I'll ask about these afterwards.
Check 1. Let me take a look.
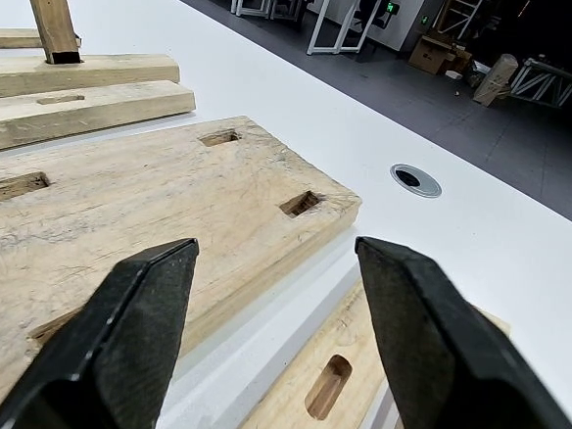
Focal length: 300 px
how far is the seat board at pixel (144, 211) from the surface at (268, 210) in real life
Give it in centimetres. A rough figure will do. They're about 7 cm apart.
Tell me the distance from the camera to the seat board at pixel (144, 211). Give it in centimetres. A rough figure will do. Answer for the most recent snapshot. Close to 16 cm.
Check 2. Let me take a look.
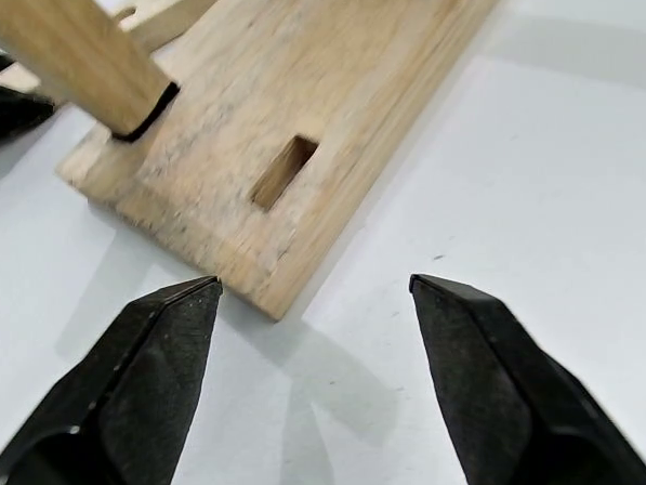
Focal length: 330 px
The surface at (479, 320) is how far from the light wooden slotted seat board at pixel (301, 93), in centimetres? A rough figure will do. Close to 12 cm.
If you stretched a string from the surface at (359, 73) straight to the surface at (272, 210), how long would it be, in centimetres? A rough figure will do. It comes to 7 cm.
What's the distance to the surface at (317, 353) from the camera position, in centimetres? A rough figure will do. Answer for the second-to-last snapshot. It's 13 cm away.
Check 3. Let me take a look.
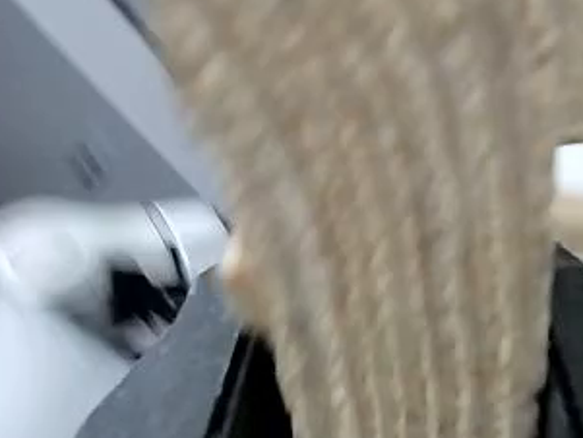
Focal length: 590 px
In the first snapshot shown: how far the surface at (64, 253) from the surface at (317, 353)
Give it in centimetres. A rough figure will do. About 12 cm.
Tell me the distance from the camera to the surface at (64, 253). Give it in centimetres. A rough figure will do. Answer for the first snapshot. The surface at (64, 253) sits about 13 cm away.
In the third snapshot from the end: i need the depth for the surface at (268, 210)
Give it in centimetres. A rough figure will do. The surface at (268, 210) sits about 19 cm away.
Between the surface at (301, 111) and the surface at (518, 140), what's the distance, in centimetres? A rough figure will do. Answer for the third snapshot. ~2 cm
